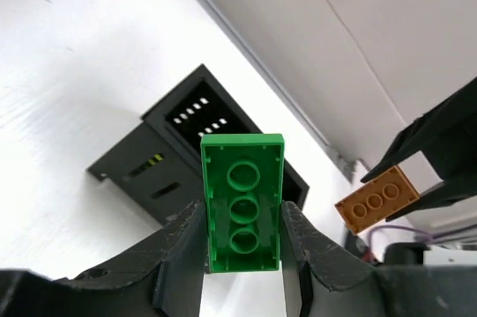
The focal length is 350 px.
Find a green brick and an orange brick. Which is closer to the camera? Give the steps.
Green brick: at (242, 165), depth: about 13.5 cm
Orange brick: at (390, 192), depth: about 27.7 cm
Depths: 13.5 < 27.7
Closer: green brick
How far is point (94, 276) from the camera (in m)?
0.071
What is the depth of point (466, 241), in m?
0.817
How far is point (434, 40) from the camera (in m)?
0.586
